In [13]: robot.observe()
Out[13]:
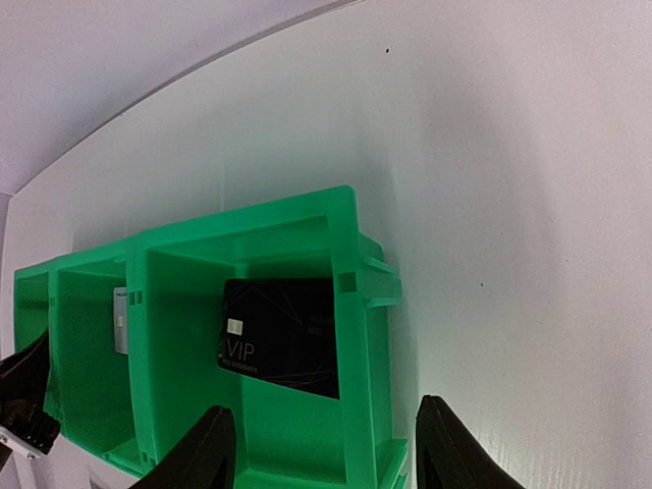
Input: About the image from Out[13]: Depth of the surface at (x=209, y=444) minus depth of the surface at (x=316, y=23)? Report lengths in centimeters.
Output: -17.0
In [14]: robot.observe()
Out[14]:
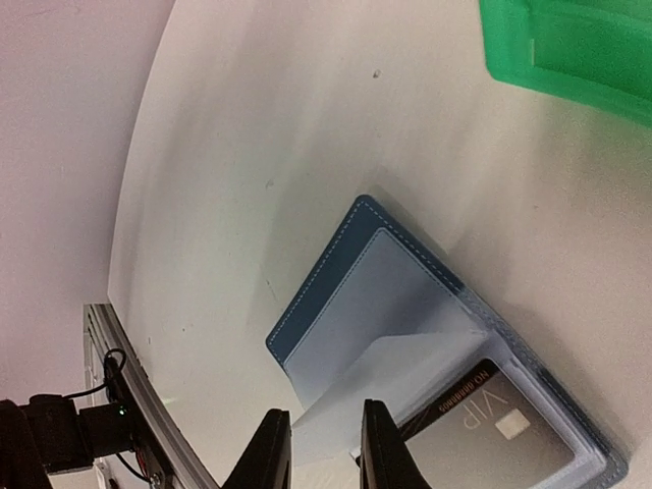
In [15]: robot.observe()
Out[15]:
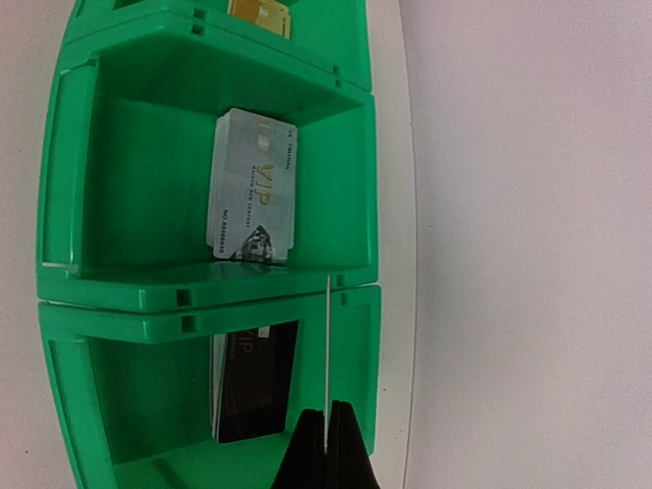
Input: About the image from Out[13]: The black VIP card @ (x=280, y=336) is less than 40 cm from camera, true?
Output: Yes
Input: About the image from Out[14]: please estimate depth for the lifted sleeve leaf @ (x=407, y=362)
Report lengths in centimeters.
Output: 13.3
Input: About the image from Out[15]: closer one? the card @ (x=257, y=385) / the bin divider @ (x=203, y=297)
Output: bin divider
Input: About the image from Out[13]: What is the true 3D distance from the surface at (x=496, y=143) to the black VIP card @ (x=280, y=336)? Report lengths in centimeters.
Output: 16.0
